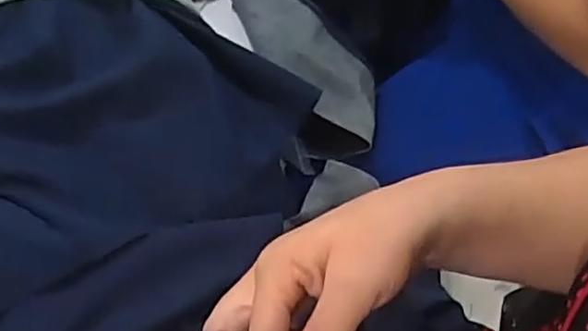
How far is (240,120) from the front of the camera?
559 millimetres

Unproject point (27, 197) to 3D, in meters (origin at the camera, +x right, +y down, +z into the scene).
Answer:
(-0.187, 0.022, 0.455)

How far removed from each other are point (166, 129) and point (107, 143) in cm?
4.9

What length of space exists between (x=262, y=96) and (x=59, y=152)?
7.36 inches

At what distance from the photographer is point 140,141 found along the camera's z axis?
51.1cm

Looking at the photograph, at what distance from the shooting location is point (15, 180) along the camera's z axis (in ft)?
1.512

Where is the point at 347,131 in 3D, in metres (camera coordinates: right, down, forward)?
(0.058, -0.036, 0.679)

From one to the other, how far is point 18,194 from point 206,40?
8.14 inches

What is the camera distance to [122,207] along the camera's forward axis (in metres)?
0.481

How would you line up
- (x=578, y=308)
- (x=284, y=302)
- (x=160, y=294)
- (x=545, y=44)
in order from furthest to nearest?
(x=545, y=44) > (x=160, y=294) > (x=284, y=302) > (x=578, y=308)

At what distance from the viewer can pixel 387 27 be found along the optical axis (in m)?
0.851

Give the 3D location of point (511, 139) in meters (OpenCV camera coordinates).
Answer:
(0.233, -0.028, 0.668)

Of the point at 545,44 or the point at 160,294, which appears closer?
the point at 160,294

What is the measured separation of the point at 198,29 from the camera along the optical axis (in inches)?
22.25

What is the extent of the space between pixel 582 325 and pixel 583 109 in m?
0.463

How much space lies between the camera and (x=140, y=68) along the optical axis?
51.5cm

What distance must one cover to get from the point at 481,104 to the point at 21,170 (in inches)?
17.25

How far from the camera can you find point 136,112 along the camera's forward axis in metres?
0.510

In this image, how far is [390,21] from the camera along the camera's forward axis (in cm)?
84.5

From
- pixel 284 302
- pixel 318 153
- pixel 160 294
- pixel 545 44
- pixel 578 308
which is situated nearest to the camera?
pixel 578 308

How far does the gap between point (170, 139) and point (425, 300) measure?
0.241 meters
